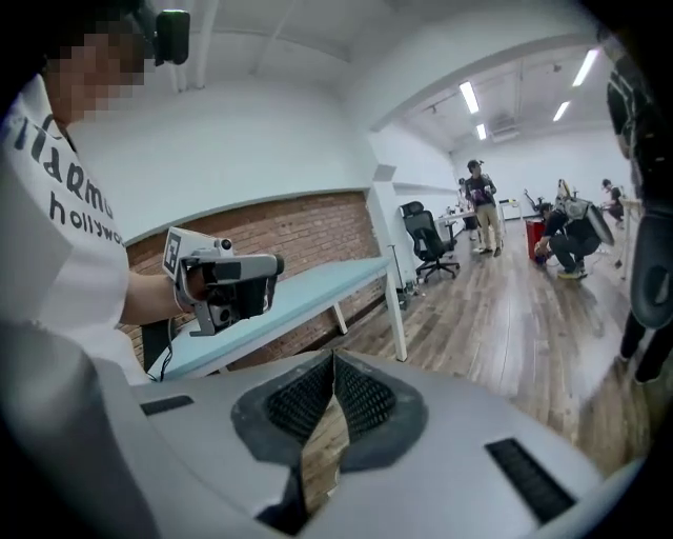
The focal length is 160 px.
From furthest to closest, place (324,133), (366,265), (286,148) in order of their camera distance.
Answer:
(324,133) > (286,148) > (366,265)

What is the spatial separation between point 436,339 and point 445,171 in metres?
5.095

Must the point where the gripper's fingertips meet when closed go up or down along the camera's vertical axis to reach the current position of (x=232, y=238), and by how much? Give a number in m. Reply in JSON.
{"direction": "up", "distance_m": 0.312}

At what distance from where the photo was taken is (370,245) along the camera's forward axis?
1.948 m

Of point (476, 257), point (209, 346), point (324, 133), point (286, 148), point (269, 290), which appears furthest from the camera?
point (476, 257)

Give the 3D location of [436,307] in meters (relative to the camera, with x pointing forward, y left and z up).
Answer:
(1.472, -1.065, -0.378)

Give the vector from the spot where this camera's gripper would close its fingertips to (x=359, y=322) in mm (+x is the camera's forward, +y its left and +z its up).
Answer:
(1638, -286, -525)

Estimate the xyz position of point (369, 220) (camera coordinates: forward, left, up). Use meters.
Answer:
(1.952, -0.448, 0.651)

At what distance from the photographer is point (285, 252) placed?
1352 mm

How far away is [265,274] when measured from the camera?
170 mm

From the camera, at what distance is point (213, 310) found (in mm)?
176

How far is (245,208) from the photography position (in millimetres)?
1161

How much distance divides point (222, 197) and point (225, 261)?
3.873 feet

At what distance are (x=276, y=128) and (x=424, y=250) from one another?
2257mm

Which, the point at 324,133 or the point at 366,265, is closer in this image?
the point at 366,265

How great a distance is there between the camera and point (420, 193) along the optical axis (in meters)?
2.802

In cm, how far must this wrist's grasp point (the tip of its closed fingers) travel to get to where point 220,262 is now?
15.2

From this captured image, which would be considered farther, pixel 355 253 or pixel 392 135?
pixel 392 135

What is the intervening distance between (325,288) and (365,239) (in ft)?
4.476

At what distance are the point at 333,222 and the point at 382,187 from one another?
835 mm

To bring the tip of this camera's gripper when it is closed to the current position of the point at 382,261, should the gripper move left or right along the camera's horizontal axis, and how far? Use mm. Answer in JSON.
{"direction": "right", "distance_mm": 268}

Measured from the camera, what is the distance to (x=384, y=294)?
6.763 feet

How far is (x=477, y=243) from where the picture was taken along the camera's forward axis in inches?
114.48

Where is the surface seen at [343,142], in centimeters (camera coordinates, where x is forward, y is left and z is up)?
(159.0, -10.6, 153.2)

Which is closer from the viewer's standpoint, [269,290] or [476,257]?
[269,290]

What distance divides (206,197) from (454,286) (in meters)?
2.638

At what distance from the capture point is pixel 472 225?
3071 mm
